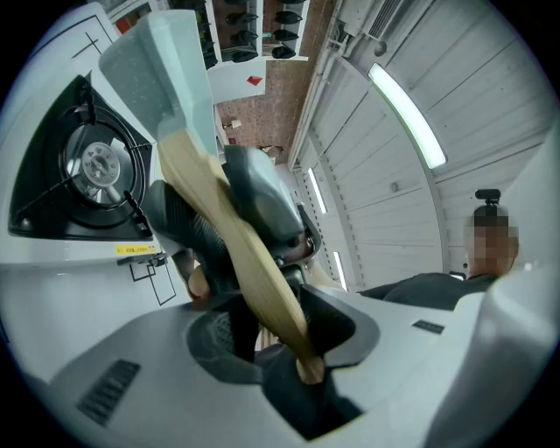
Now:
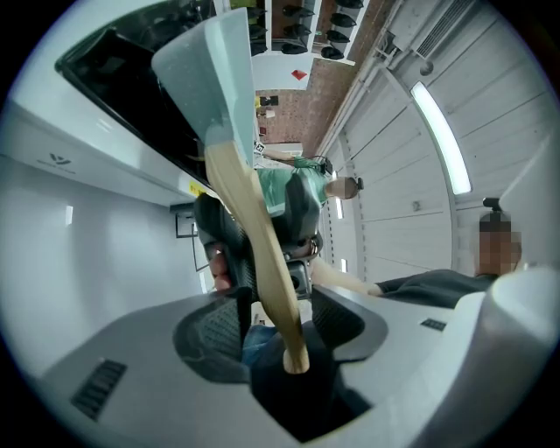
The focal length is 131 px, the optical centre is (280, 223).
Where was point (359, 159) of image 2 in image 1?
[331, 152]
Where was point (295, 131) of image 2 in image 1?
[264, 136]
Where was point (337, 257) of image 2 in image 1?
[329, 251]
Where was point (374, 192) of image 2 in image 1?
[351, 181]
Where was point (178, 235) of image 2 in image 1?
[135, 279]
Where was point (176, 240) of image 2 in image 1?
[134, 283]
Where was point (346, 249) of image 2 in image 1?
[336, 242]
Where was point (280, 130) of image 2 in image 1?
[249, 138]
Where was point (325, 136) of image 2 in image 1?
[294, 135]
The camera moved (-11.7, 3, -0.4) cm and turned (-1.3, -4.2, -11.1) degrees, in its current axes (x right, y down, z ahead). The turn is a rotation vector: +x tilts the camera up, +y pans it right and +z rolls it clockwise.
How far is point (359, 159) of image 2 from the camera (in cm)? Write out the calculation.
Same point in image 1: (331, 152)
Lens distortion: too large to triangulate
Depth by eye ≈ 247.4 cm
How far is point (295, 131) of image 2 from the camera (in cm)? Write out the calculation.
Same point in image 1: (264, 136)
Lens distortion: too large to triangulate
Depth by eye ≈ 298.1 cm
